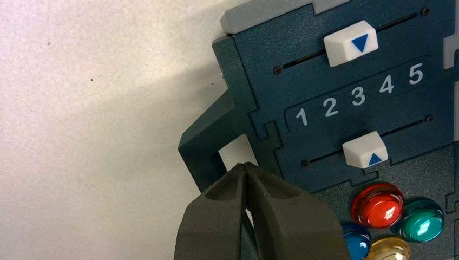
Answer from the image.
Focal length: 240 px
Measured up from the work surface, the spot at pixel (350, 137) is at 8.8 cm.
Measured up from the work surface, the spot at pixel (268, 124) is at 8.8 cm.
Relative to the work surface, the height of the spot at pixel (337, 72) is 8.9 cm.
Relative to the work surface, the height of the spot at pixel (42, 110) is 0.0 cm.
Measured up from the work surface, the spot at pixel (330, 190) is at 8.8 cm.
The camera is 20.1 cm above the work surface.
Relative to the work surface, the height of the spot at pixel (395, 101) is 8.8 cm.
